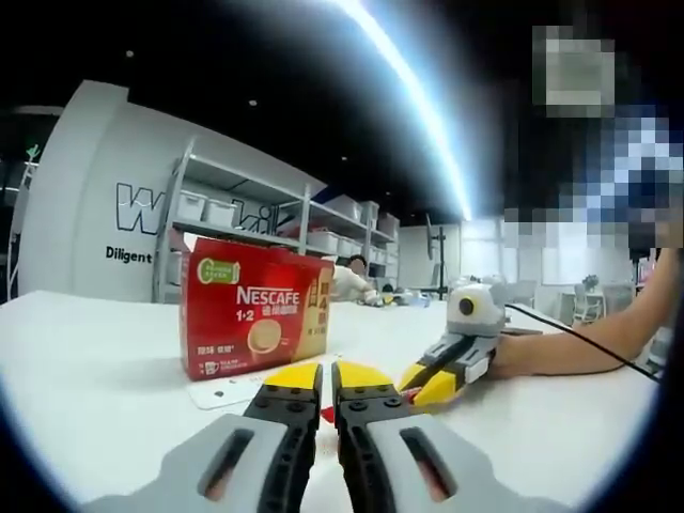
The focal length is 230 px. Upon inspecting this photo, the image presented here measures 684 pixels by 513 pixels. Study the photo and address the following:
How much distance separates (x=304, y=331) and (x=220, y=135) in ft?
9.47

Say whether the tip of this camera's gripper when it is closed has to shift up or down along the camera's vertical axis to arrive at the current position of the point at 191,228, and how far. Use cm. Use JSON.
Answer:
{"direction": "up", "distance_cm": 32.4}

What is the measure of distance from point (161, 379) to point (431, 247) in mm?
2122

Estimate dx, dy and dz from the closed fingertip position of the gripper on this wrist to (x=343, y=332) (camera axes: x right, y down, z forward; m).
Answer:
(0.026, 0.132, 0.422)

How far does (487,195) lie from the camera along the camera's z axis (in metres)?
3.33

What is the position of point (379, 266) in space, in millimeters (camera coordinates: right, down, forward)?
(870, 124, 4246)

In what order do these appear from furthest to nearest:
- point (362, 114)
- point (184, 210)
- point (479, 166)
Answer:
point (479, 166) > point (362, 114) > point (184, 210)

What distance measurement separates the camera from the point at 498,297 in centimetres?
21.9

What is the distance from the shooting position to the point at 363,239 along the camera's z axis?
3.87 m

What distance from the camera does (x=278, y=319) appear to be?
300mm

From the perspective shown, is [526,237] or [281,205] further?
[526,237]

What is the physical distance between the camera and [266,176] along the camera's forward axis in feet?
9.37

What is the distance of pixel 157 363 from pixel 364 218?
12.312 feet

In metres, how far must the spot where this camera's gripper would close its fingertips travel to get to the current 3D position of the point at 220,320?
0.17

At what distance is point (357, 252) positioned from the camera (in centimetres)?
346.3

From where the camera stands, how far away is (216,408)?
0.16m

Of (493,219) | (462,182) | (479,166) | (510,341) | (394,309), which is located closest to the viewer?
(510,341)

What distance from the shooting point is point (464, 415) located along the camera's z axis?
16.2 cm

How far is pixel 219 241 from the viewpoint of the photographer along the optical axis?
0.758ft

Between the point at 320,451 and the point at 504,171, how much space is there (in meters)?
3.80

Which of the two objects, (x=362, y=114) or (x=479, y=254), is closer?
(x=362, y=114)

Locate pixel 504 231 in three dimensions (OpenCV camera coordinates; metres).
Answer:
(3.613, -0.608, 3.747)

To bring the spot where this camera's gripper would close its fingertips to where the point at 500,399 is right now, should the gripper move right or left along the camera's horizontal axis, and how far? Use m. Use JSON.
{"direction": "right", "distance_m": 0.200}

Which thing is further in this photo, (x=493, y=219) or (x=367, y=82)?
(x=493, y=219)

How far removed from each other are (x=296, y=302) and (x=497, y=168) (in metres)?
3.55

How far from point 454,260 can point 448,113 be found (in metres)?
3.39

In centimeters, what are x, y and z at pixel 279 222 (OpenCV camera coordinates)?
(-73.5, -50.1, 294.9)
